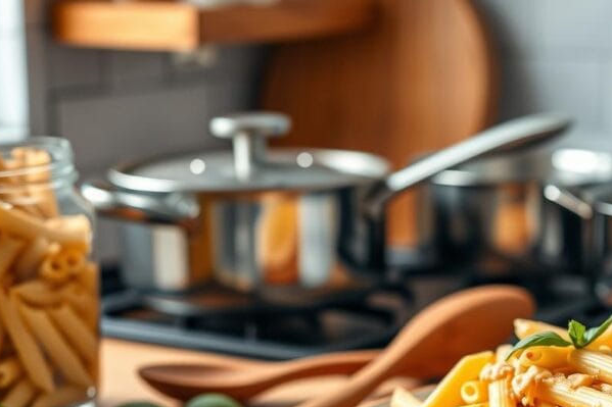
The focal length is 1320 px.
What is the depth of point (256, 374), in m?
1.202
